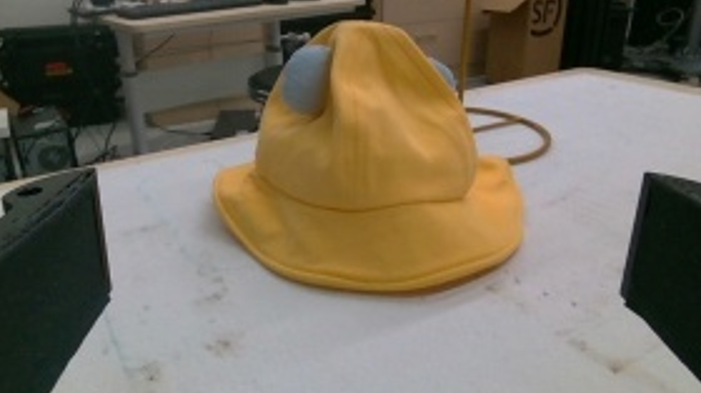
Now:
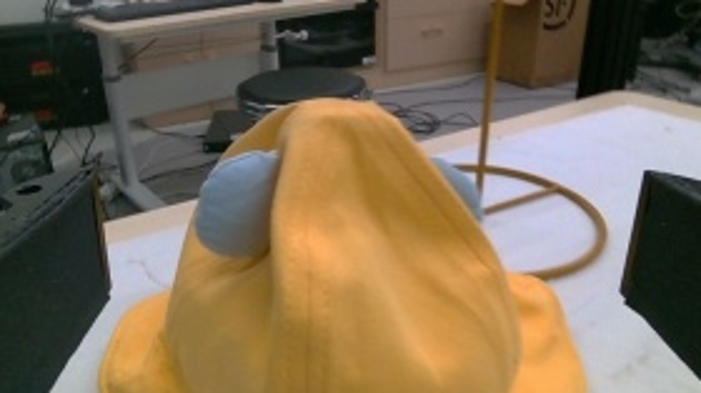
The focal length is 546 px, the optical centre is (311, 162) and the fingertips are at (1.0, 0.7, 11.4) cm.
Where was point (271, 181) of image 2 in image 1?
[328, 61]
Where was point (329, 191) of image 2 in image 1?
[362, 68]
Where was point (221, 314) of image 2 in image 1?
[298, 139]
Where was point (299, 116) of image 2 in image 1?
[342, 26]
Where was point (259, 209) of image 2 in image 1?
[321, 76]
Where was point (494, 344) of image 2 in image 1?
[460, 150]
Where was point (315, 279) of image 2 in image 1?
[358, 104]
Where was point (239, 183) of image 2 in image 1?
[310, 60]
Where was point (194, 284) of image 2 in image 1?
[277, 131]
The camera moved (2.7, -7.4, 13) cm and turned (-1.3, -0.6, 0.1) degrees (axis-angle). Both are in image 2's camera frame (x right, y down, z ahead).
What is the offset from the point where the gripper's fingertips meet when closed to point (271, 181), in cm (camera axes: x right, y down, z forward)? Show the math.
Match in image 1: (328, 61)
Lens distortion: small
Corrected for the turn = (328, 61) rotated by (1.3, 0.6, -0.1) degrees = (334, 48)
Shift in y = 48 - 181 = -133 px
Pixels from centre = 48 - 162 = -114 px
Depth = (focal length * move down - pixels from centre * move ahead) / shift = (546 * (-7.4) - (-114) * 13) / (-133) = (-4040.4 - (-1482)) / (-133) = -2558.4 / (-133) = 19.2 cm
Right of the camera = (x - centre x) * depth / focal length = (271 - 311) * 19.2 / 546 = -1.4 cm
Down from the camera = (y - centre y) * depth / focal length = (181 - 162) * 19.2 / 546 = 0.7 cm
From the fingertips = (right, down, depth) - fingertips = (-1.4, 0.7, 19.2) - (1.0, 0.7, 11.4) = (-2.4, 0.0, 7.8) cm
Between the fingers? no
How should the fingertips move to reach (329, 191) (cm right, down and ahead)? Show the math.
Match in image 1: (362, 68)
Lens distortion: small
Corrected for the turn = (362, 68) rotated by (1.3, 0.6, -0.1) degrees = (368, 55)
Shift in y = 55 - 191 = -136 px
Pixels from centre = 55 - 162 = -107 px
Depth = (focal length * move down - pixels from centre * move ahead) / shift = (546 * (-7.4) - (-107) * 13) / (-136) = (-4040.4 - (-1391)) / (-136) = -2649.4 / (-136) = 19.5 cm
Right of the camera = (x - centre x) * depth / focal length = (329 - 311) * 19.5 / 546 = 0.6 cm
Down from the camera = (y - centre y) * depth / focal length = (191 - 162) * 19.5 / 546 = 1.0 cm
From the fingertips = (right, down, depth) - fingertips = (0.6, 1.0, 19.5) - (1.0, 0.7, 11.4) = (-0.4, 0.3, 8.1) cm
Between the fingers? no
